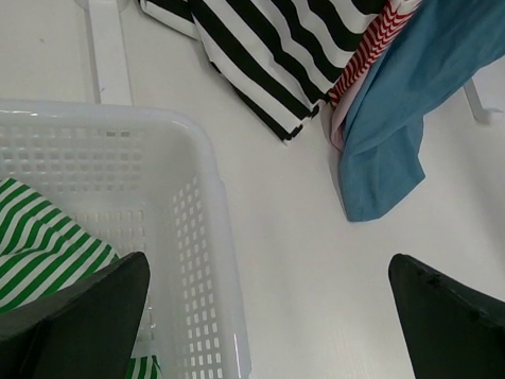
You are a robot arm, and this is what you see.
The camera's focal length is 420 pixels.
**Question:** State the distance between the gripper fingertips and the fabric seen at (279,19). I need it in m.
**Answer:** Something like 0.361 meters.

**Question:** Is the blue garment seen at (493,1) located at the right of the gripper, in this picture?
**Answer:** Yep.

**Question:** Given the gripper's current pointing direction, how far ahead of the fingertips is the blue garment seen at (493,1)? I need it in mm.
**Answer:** 337 millimeters along the approach axis.

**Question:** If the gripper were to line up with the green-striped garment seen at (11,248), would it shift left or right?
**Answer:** For the green-striped garment seen at (11,248), it's left.

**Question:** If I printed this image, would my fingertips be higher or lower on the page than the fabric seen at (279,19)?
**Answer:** In the image, the fingertips appear lower than the fabric seen at (279,19).

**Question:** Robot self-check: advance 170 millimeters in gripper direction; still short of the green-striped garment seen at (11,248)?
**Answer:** Nope.

